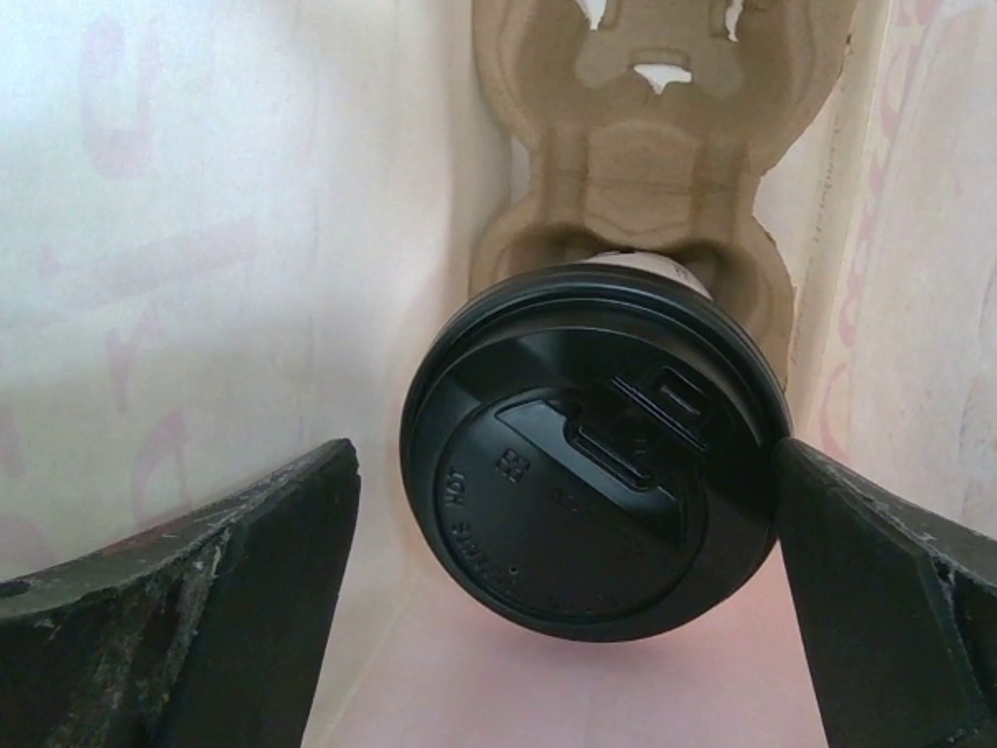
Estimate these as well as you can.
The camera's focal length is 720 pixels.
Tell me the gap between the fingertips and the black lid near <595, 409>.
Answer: 1.8 centimeters
